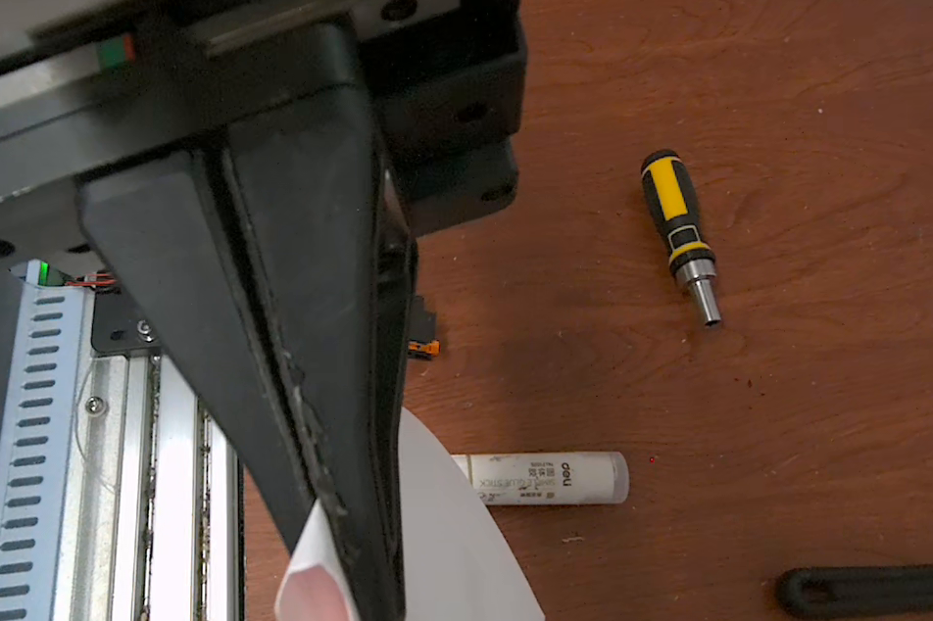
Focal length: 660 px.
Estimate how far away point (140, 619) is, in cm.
34.3
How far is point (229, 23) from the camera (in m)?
0.100
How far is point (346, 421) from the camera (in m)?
0.096
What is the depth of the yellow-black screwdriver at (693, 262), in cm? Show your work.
True size: about 11.5 cm
Edge pixels: (655, 153), (716, 325)
Size in the image = sqrt((716 - 655)^2 + (325 - 153)^2) = 182 px
Distance = focal length * true size / size in the image = 660 * 11.5 / 182 = 41.7 cm
